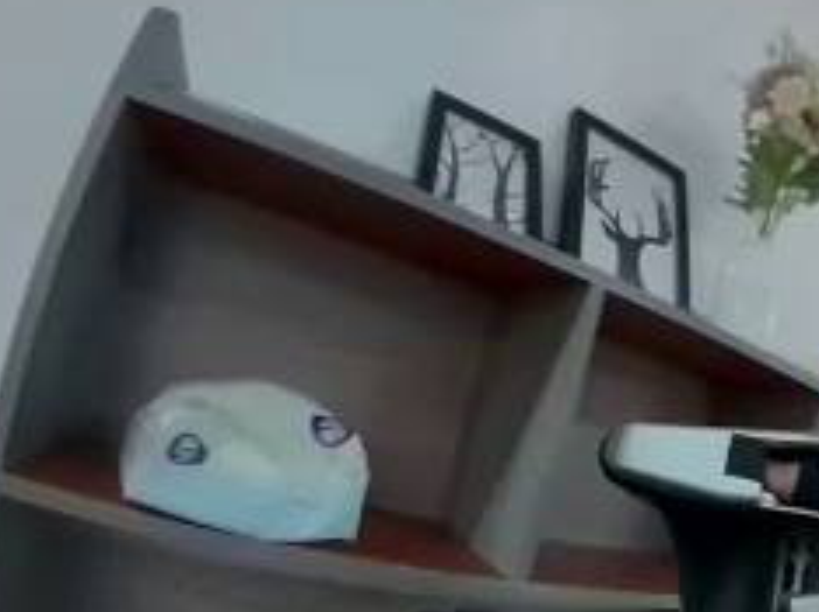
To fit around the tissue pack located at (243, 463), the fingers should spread 0.087 meters.
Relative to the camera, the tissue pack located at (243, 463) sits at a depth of 0.278 meters.
